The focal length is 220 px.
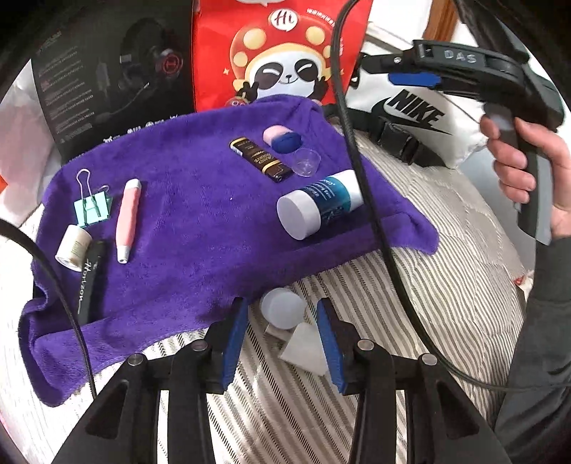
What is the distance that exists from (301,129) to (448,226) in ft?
0.743

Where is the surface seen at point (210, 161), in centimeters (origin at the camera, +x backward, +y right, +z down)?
(-20.8, -7.4, -9.0)

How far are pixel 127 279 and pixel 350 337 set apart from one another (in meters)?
0.156

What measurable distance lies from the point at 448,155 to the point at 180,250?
432 mm

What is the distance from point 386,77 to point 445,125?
0.124 m

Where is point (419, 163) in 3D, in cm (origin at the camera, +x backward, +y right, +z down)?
(-28.0, 21.8, -13.4)

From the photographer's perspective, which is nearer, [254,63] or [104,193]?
[104,193]

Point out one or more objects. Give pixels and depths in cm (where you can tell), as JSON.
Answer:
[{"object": "black cable", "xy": [360, 171]}, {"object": "brown lighter", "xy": [262, 162], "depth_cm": 20.1}, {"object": "clear cup", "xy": [306, 162]}, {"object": "white round cap", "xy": [284, 314], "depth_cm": 11.9}, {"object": "teal binder clip", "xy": [93, 211]}, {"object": "white wedge", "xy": [303, 348], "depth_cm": 11.4}]

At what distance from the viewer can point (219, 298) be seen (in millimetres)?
114

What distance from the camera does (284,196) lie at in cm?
15.5

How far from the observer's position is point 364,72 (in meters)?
0.243

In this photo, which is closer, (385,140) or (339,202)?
(339,202)

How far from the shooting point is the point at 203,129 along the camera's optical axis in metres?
0.213

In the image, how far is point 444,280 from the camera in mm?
178

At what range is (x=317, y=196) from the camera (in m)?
0.152

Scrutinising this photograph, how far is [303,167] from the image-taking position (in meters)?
0.219

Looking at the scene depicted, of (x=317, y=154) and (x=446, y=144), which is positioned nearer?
(x=317, y=154)

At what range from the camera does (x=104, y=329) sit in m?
0.089
